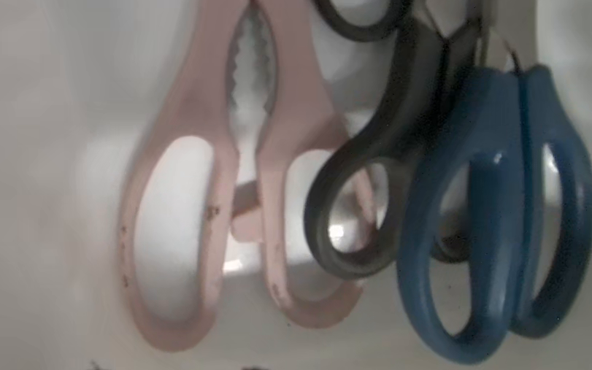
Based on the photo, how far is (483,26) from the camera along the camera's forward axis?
0.13 m

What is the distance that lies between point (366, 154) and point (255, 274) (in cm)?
5.2

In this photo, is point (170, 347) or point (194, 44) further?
point (170, 347)

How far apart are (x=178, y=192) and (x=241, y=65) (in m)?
0.04

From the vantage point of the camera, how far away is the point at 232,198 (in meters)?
0.15

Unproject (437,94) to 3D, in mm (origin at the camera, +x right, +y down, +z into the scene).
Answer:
(34, -22, 136)

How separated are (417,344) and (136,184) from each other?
9.9 centimetres

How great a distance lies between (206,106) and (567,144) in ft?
0.31

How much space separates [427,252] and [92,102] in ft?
0.31

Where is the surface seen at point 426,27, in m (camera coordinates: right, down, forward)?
(0.031, -0.037, 0.129)

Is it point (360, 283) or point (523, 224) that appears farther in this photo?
point (360, 283)

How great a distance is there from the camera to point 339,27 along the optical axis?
136 mm

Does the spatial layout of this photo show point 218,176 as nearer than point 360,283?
Yes

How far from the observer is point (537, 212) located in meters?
0.14

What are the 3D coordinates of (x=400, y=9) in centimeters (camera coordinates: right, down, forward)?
(2.6, -4.4, 13.7)

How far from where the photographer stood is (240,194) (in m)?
0.15

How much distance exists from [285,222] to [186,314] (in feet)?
0.14

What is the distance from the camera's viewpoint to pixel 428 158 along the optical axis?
13.6 cm

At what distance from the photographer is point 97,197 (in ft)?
0.46

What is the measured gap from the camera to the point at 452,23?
132 mm

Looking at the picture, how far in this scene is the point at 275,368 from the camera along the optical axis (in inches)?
6.63
